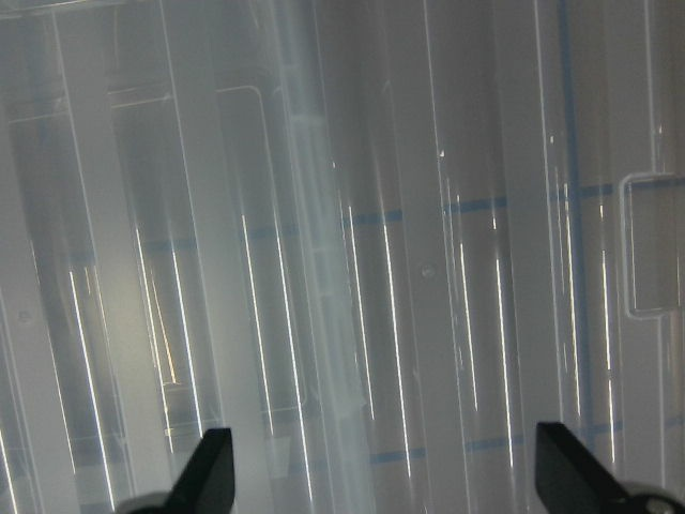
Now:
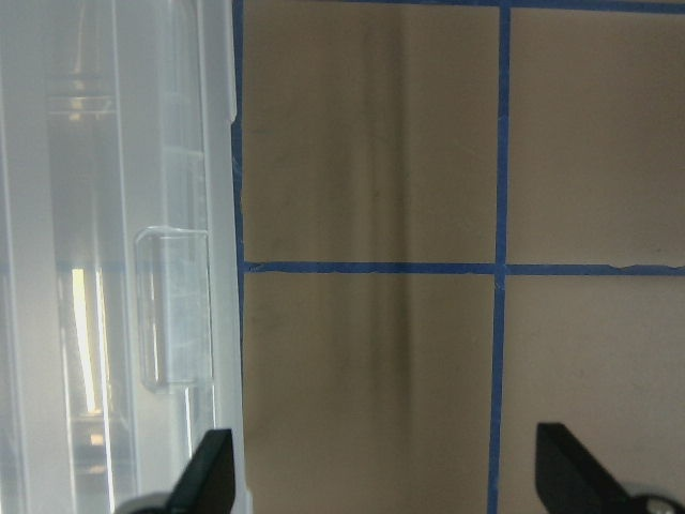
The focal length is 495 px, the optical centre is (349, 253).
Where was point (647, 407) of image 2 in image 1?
out of view
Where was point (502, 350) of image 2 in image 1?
[584, 270]
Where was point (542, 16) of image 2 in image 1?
out of view
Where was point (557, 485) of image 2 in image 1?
on the gripper
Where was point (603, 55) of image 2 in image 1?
out of view
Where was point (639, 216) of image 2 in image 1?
out of view
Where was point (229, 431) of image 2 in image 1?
on the gripper
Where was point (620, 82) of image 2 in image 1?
out of view
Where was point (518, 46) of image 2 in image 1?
out of view
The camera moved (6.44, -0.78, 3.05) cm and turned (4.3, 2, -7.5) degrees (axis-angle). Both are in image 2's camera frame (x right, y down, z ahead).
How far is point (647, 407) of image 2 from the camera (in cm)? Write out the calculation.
Match in image 1: out of view, so can't triangulate
Depth by eye ≈ 46.6 cm
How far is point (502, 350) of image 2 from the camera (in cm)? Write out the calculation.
Match in image 1: (584, 270)
Lens distortion: small
Without the rotation = (584, 270) rotated by (-4.3, -2, 7.5) degrees = (558, 336)
Disparity in x = 558 - 502 = 56 px
Pixels from centre = 558 - 349 = 209 px
Depth = (focal length × move right - pixels from centre × move ahead) / disparity = (495 × 6.44 - 209 × 3.05) / 56 = (3187.8 - 637.45) / 56 = 2550.35 / 56 = 45.5 cm
